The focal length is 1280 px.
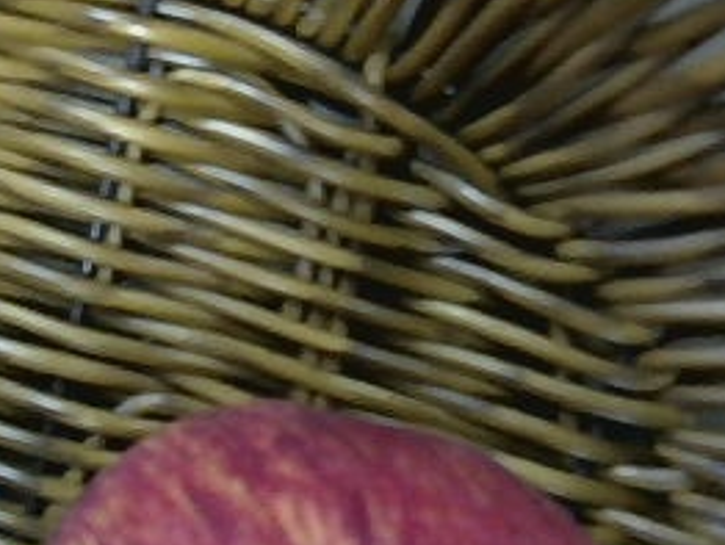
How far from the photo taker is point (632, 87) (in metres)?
0.148

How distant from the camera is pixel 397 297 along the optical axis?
163 mm

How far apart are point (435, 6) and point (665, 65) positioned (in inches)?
1.06

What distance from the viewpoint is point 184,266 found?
158 mm

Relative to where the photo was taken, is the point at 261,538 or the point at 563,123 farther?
the point at 563,123

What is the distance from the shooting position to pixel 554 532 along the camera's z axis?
11.5 centimetres

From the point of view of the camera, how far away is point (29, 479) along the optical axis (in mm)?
161

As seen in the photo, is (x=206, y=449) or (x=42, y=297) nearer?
(x=206, y=449)

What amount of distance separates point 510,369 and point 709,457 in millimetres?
26

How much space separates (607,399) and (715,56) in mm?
45

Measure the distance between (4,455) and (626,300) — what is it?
0.265ft

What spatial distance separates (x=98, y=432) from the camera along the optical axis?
16.1 cm

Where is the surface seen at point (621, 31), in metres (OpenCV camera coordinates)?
(0.028, -0.026, 0.143)

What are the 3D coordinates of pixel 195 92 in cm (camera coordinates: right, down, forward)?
(-2.0, -2.2, 15.5)

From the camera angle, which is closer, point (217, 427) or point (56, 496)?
point (217, 427)

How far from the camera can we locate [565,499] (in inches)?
6.65

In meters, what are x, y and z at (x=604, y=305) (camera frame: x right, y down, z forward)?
(0.030, 0.004, 0.163)

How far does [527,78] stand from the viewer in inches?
6.04

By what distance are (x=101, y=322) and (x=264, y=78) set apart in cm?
3.7

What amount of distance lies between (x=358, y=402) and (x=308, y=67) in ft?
0.139

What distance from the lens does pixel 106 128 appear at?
15.3 cm
